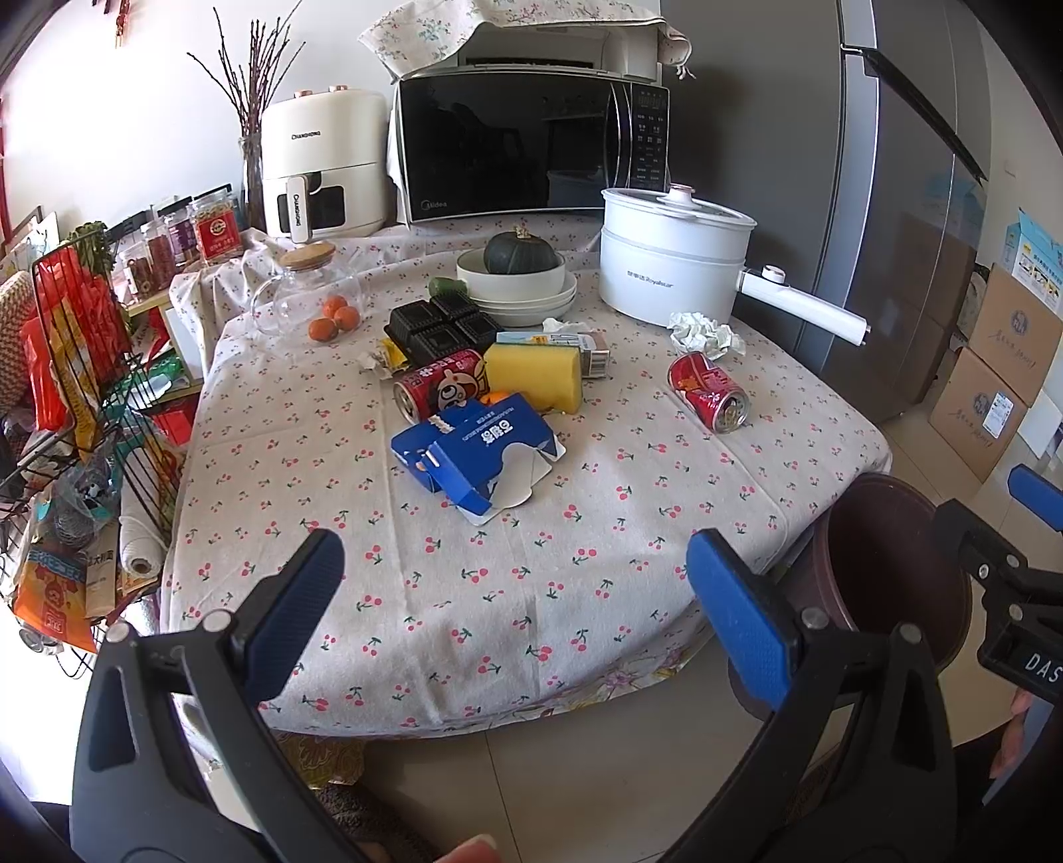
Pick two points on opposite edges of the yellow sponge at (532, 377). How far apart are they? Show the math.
Physical size ≈ 8.9 cm
Endpoints: (487, 375), (581, 380)
Apparent size = √((581 − 487)² + (380 − 375)²) = 94 px
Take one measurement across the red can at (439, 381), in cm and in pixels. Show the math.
Physical size ≈ 4.4 cm
Endpoints: (432, 363), (450, 405)
Apparent size = √((450 − 432)² + (405 − 363)²) = 46 px
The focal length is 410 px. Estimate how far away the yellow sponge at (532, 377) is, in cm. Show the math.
Depth = focal length × physical size ÷ apparent size = 410 × 8.9 ÷ 94 = 38.8 cm
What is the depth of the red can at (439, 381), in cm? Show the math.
Depth = focal length × physical size ÷ apparent size = 410 × 4.4 ÷ 46 = 39.2 cm
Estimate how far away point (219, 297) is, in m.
0.570
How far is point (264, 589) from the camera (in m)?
0.073
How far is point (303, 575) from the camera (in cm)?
8.3
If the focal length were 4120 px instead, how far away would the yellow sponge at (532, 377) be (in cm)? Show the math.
Depth = focal length × physical size ÷ apparent size = 4120 × 8.9 ÷ 94 = 390.1 cm
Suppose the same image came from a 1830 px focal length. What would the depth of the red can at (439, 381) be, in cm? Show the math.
Depth = focal length × physical size ÷ apparent size = 1830 × 4.4 ÷ 46 = 175.0 cm
